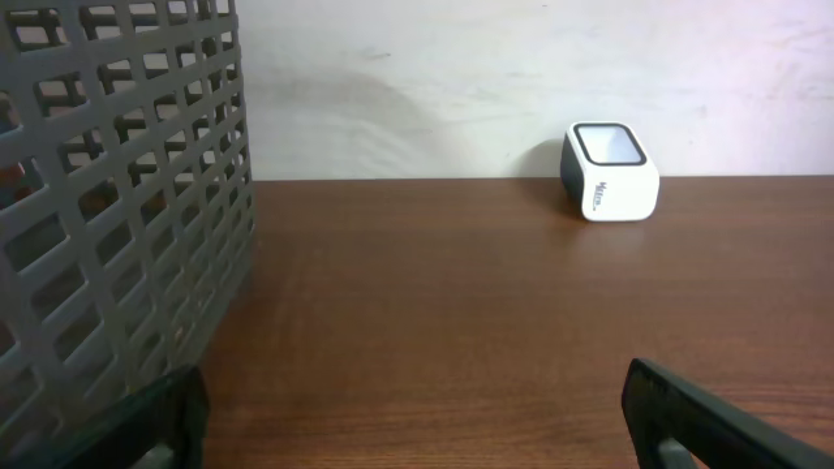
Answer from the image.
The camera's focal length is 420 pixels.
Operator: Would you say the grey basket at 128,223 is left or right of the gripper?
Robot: left
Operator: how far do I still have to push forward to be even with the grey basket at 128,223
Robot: 119 mm
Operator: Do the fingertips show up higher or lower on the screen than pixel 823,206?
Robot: lower
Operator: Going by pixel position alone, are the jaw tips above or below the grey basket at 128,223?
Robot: below
